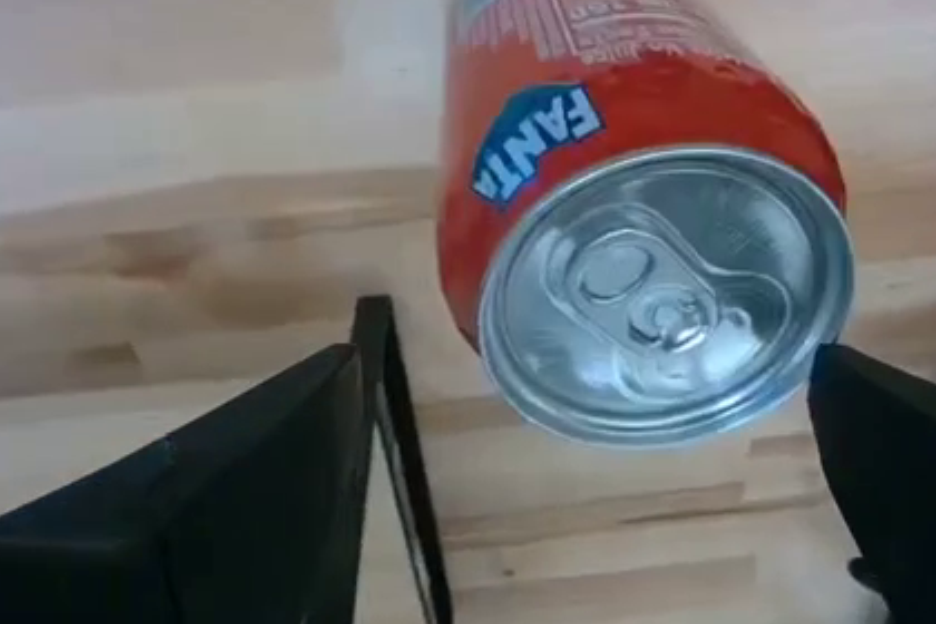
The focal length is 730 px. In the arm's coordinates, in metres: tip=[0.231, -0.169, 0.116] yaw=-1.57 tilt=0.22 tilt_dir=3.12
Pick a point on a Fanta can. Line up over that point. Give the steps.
Fanta can: at (645, 221)
Where the gripper would land: (596, 325)
Error right in the image: about 0.006 m
Error up in the image: about 0.020 m
Image right, in the arm's axes = (cos(yaw), sin(yaw)) = (cos(-1.57), sin(-1.57)) = (0.001, -1.000)
Image up, in the arm's axes = (-sin(yaw), cos(yaw)) = (1.000, 0.001)
Move = error right * image right + error up * image up = 0.006 * (0.001, -1.000) + 0.020 * (1.000, 0.001) = (0.020, -0.006) m
New position = tip + move = (0.231, -0.169) + (0.020, -0.006) = (0.251, -0.175) m
Length of the move = sqrt(0.020^2 + (-0.006)^2) = 0.021 m
Already lined up (within 0.02 m)? 0.021 >= 0.02, so no
